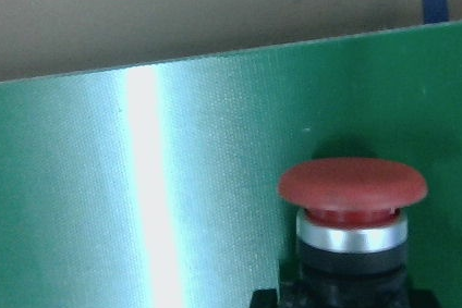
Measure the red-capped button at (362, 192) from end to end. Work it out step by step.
True size ≈ 4.0 cm
Opposite edges: (279, 192), (426, 192)
Size in the image = 426 - 279 = 147 px
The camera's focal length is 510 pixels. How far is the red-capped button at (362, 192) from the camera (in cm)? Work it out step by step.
Distance = focal length × true size / size in the image = 510 × 4.0 / 147 = 13.9 cm
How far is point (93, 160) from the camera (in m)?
0.166
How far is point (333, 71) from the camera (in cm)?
15.3
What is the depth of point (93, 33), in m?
0.233
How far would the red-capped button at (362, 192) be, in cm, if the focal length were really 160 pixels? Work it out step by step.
Distance = focal length × true size / size in the image = 160 × 4.0 / 147 = 4.4 cm
